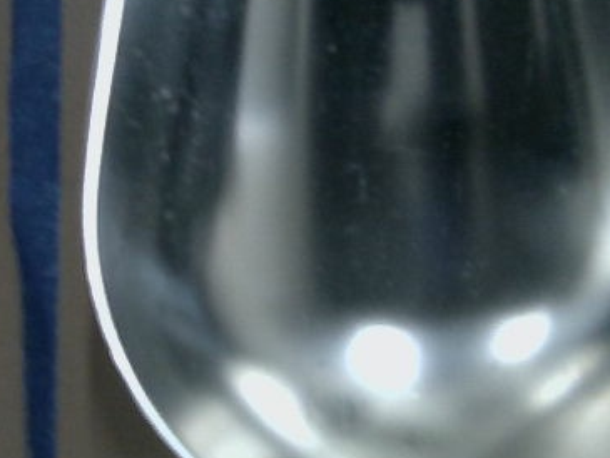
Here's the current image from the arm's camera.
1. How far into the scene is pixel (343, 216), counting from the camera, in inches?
around 5.4 inches
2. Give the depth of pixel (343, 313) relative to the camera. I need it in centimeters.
around 13.4 centimeters
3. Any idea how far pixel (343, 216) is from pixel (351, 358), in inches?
around 1.0 inches
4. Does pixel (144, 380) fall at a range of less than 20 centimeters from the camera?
yes
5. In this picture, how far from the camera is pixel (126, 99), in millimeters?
around 132 millimeters
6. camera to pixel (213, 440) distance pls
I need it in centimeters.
around 12.3 centimeters
